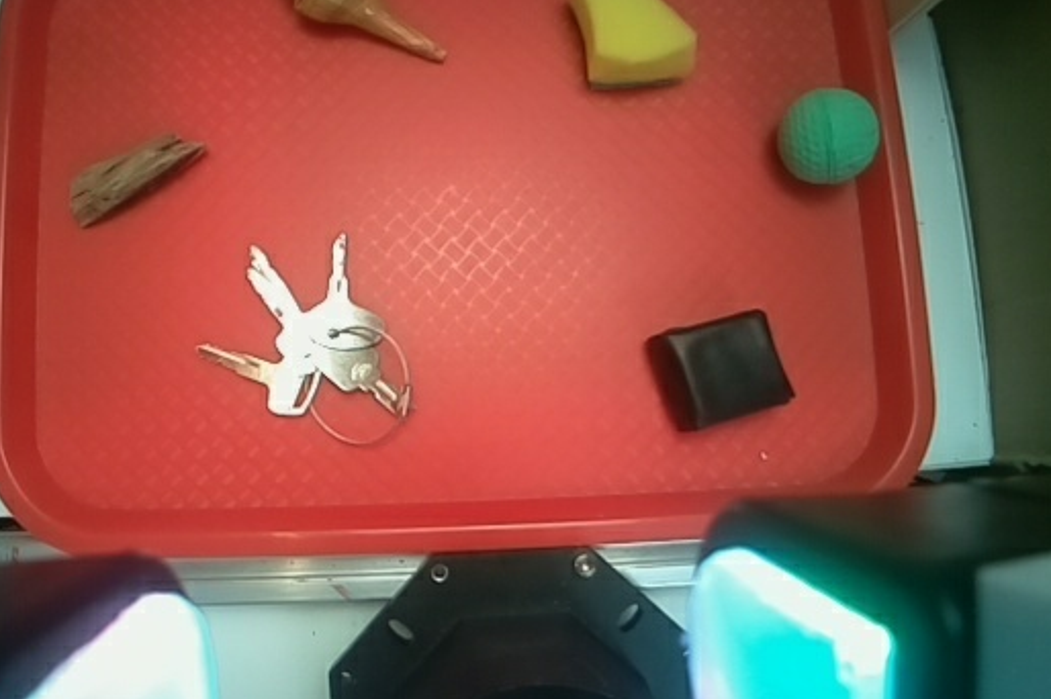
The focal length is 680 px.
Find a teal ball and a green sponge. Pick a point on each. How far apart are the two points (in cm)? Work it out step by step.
Teal ball: at (831, 133), depth: about 27.0 cm
Green sponge: at (630, 21), depth: about 27.8 cm
Offset across the image: about 9.5 cm
Depth offset = 27.8 - 27.0 = 0.8 cm
Straight-line distance = sqrt(offset across the image^2 + depth offset^2) = sqrt(9.5^2 + 0.8^2) = 9.5 cm
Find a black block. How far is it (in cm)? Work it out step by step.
Pixel: (720, 368)
Edges: (660, 388), (775, 352)
Size in pixels = sqrt((775 - 660)^2 + (388 - 352)^2) = 121 px
True size: about 4.8 cm
Depth = focal length * true size / size in pixels = 680 * 4.8 / 121 = 27.0 cm
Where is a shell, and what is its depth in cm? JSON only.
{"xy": [354, 1], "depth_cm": 28.9}
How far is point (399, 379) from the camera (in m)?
0.294
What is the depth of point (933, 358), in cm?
30.3
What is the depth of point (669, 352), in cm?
27.6
